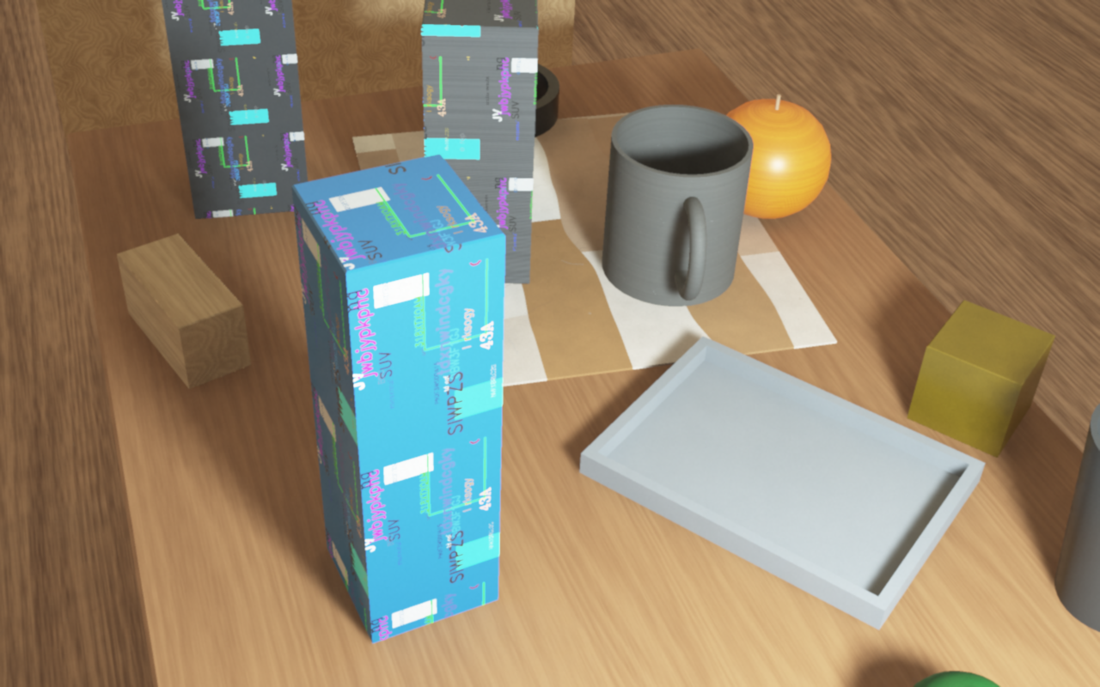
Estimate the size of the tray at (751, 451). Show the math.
Physical size ≈ 17.7 cm
Edges: (642, 394), (934, 547)
Size in pixels = √((934 - 642)² + (547 - 394)²) = 330 px
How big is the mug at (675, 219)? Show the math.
Physical size ≈ 12.8 cm
Edges: (669, 306), (685, 106)
Size in pixels = √((685 - 669)² + (306 - 106)²) = 201 px
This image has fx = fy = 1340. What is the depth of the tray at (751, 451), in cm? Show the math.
Distance = focal length × physical size / size in pixels = 1340 × 17.7 / 330 = 71.9 cm
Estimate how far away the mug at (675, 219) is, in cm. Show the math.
Distance = focal length × physical size / size in pixels = 1340 × 12.8 / 201 = 85.3 cm
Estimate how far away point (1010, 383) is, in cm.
71.6
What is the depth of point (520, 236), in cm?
83.1
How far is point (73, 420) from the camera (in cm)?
175.1
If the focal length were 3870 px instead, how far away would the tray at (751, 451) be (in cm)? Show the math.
Distance = focal length × physical size / size in pixels = 3870 × 17.7 / 330 = 207.6 cm
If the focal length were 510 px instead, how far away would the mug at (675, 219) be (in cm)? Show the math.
Distance = focal length × physical size / size in pixels = 510 × 12.8 / 201 = 32.5 cm
